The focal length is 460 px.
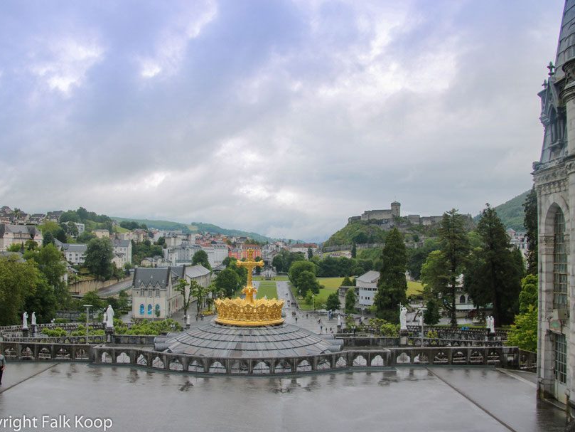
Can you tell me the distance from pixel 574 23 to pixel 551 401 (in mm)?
13140

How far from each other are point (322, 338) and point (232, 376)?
710 cm

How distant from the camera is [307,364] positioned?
66.6 ft

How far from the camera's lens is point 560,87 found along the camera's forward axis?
16.7 metres

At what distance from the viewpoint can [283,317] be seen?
81.3 ft

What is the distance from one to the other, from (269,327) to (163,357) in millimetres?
5188

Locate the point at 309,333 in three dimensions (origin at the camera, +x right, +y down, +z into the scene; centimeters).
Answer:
(117, 623, 2435)

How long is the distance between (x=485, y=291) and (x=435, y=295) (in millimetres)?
6743

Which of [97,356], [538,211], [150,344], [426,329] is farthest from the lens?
[426,329]

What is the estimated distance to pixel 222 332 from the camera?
72.7ft

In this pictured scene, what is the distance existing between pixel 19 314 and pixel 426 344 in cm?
4946

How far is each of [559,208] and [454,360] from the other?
9.45m

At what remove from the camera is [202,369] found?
65.0 feet

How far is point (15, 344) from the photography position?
22.5 metres

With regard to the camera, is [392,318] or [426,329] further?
[392,318]

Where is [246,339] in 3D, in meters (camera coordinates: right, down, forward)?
(-1.89, 5.78, 21.40)

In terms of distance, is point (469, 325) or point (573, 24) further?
point (469, 325)

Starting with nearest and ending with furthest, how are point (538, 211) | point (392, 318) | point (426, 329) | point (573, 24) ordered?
point (573, 24)
point (538, 211)
point (426, 329)
point (392, 318)

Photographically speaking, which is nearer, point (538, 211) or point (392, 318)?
point (538, 211)

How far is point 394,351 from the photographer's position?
21982mm

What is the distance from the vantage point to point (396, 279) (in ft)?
193

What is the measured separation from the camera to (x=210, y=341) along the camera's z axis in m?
21.6

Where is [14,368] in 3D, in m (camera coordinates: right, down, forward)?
(-12.40, 6.91, 20.75)
